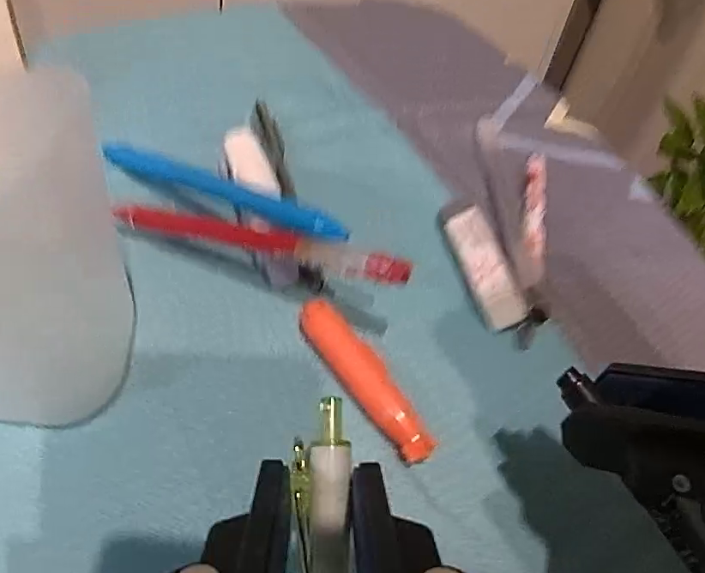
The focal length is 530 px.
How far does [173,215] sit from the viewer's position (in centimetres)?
19.5

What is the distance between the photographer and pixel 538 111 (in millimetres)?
335

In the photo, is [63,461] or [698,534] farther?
[63,461]

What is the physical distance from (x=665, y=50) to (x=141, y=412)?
34.26 inches

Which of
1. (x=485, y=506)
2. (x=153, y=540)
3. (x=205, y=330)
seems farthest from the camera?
(x=205, y=330)

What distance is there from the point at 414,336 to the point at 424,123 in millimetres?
150

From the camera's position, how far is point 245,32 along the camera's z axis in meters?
0.346

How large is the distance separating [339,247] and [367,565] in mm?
113

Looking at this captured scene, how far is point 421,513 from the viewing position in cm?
15.5

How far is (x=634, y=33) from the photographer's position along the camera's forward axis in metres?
0.709

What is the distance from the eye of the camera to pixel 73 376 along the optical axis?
0.141 m

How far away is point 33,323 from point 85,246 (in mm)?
24

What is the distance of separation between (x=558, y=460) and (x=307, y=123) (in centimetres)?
20.8

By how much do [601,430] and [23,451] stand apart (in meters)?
0.176

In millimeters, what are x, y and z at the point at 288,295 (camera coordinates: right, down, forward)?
(-25, 3, 203)

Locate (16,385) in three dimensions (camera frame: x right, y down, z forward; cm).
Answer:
(-9.8, 2.7, 12.9)

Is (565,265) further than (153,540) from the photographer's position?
Yes

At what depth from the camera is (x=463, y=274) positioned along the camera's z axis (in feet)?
0.736

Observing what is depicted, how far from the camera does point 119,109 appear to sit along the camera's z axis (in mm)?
267

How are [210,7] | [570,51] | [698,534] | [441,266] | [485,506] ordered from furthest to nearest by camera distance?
1. [570,51]
2. [210,7]
3. [441,266]
4. [485,506]
5. [698,534]

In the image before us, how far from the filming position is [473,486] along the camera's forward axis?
16.4 centimetres

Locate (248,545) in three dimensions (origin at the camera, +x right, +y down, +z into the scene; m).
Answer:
(-0.018, 0.045, 0.082)

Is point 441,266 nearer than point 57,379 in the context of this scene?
No
